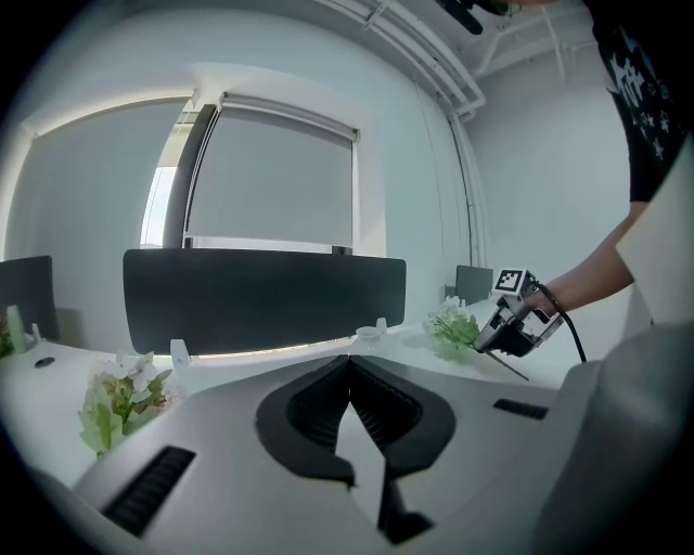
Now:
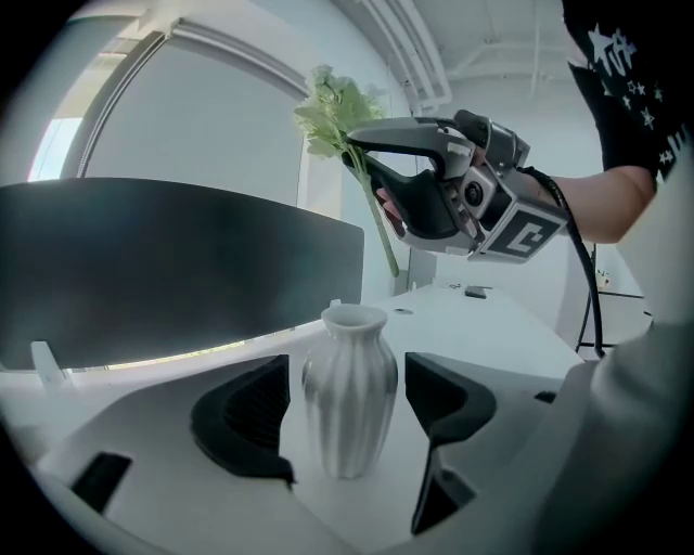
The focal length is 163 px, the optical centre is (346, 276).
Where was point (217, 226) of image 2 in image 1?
[303, 273]
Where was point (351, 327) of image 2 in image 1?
[366, 334]
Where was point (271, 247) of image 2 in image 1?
[336, 283]
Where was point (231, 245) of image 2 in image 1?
[312, 284]
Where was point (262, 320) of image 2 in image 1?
[330, 329]
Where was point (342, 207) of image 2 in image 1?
[388, 241]
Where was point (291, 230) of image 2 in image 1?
[348, 270]
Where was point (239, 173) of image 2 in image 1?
[306, 220]
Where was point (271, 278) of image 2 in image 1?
[336, 302]
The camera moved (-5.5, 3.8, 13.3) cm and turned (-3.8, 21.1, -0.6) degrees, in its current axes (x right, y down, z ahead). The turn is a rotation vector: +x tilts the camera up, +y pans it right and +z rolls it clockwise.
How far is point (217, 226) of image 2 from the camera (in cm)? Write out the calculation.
In image 1: (303, 273)
Lens distortion: too large to triangulate
Depth by eye ≈ 18.9 cm
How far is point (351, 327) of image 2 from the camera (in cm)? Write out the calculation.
In image 1: (366, 334)
Lens distortion: small
Without the rotation = (366, 334) rotated by (3.8, -21.1, 0.6) degrees = (305, 323)
Shift in x = 305 - 351 = -46 px
Pixels from centre = 305 - 346 = -41 px
Depth = (focal length · move right - pixels from centre · move ahead) / shift = (163 · (-5.5) - (-41) · 13.3) / (-46) = (-896.5 - (-545.3)) / (-46) = -351.2 / (-46) = 7.6 cm
